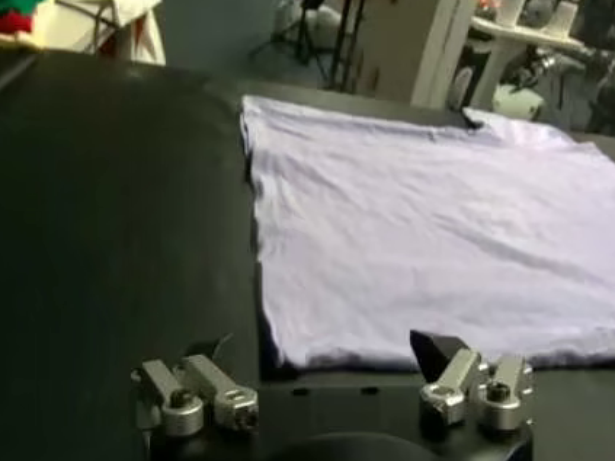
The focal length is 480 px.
- distance from camera to the spot at pixel (x=340, y=381)?
- roughly 28.8 cm
- distance from camera to the spot at pixel (x=53, y=441)?
- roughly 22.7 cm
- distance from camera to the spot at pixel (x=545, y=240)?
- roughly 47.2 cm
- distance from camera to the spot at pixel (x=455, y=230)?
- roughly 45.5 cm
